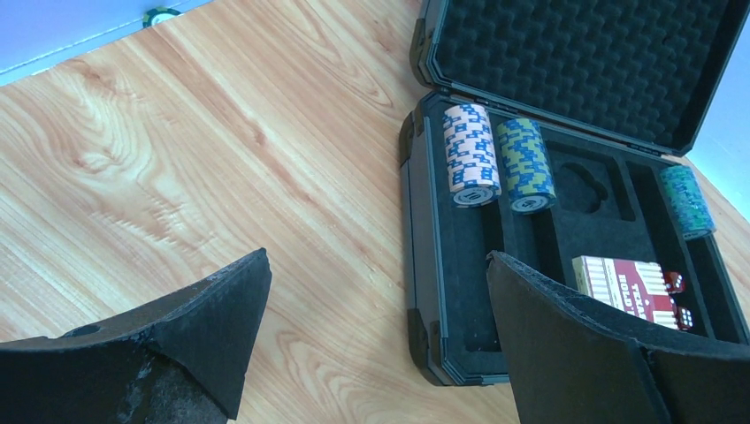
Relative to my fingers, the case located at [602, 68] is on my right.
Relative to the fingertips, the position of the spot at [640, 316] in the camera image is lower.
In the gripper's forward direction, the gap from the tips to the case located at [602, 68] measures 0.266 m.
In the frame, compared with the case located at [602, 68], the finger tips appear lower.
